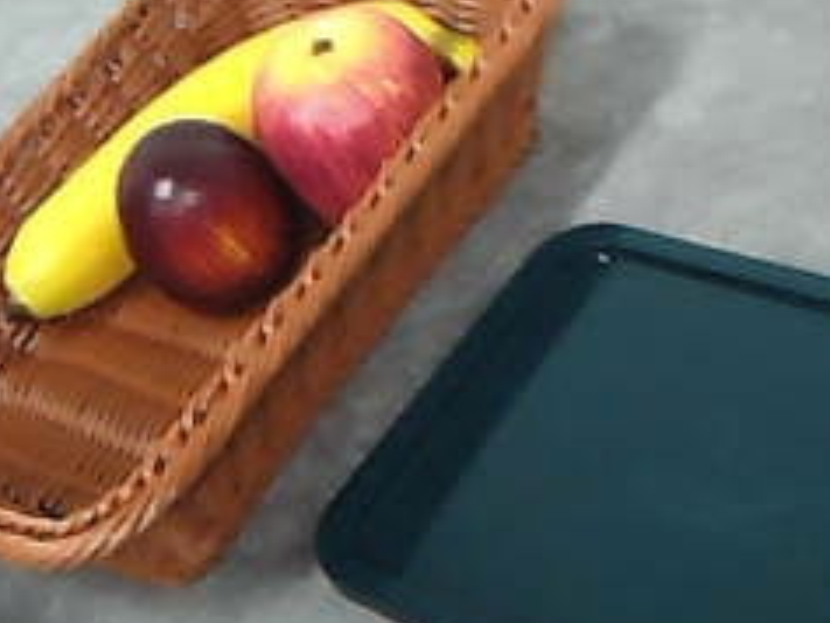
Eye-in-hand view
grip width for the red apple ... 3 inches
measured depth of the banana ... 22 inches
the red apple distance from lens ... 21 inches
range to the dark maroon fruit ... 21 inches
Euclidean the banana at pixel (78, 239)–the red apple at pixel (341, 103) ... 4 inches
